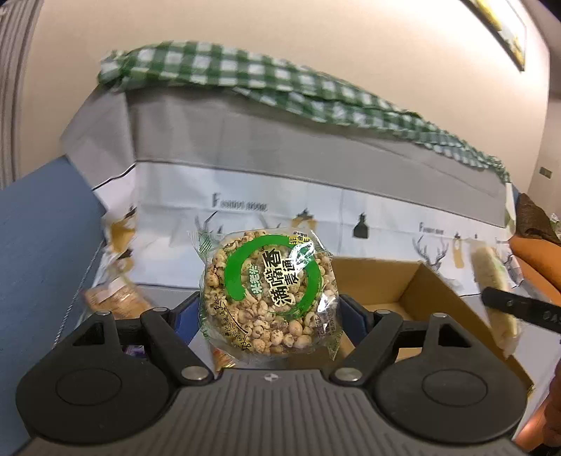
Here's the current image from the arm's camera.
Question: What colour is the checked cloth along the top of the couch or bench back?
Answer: Green and white

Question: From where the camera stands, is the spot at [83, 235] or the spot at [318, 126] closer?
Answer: spot at [83, 235]

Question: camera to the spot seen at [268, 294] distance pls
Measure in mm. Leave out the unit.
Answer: 129

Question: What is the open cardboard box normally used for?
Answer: It is normally used for holding, storing or shipping things.

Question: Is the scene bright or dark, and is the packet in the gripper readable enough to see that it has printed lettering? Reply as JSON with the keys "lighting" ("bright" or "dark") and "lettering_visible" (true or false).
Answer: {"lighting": "bright", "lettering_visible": true}

